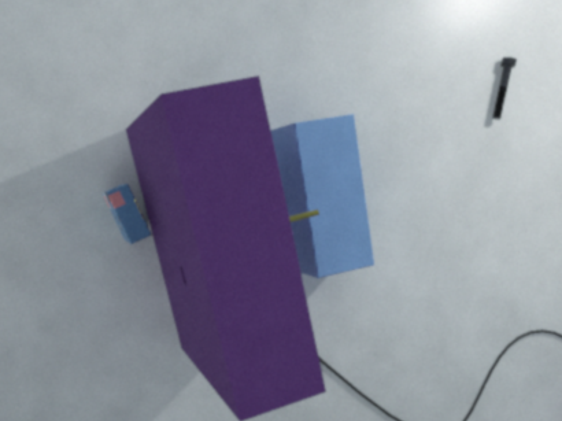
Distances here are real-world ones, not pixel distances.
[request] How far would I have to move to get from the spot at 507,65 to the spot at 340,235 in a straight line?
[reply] Approx. 24 cm.
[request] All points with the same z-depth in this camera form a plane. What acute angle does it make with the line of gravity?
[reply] Approx. 70 degrees.
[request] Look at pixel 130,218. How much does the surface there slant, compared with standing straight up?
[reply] Approx. 89 degrees.
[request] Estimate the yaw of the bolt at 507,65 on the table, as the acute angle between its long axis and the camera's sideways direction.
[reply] Approx. 78 degrees.
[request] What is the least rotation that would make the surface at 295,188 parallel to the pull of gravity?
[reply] Approx. 0 degrees.
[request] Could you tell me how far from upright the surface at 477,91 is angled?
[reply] Approx. 90 degrees.
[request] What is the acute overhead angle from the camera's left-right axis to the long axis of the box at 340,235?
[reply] Approx. 80 degrees.
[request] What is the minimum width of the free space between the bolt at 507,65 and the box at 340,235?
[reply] Approx. 16 cm.
